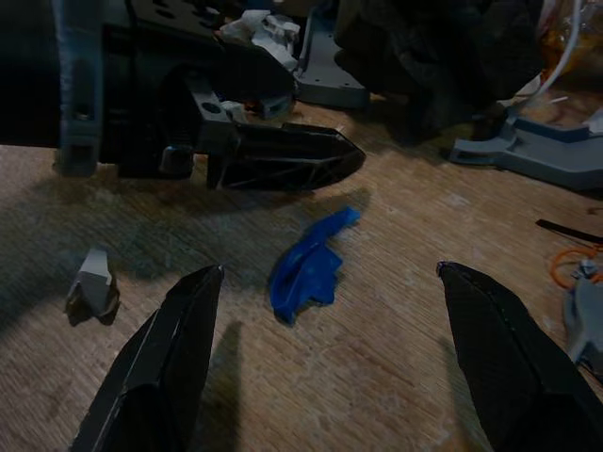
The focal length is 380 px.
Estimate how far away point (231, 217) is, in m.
0.176
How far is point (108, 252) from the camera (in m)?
0.153
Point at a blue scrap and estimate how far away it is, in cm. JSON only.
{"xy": [304, 278], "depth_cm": 14.9}
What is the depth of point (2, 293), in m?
0.135
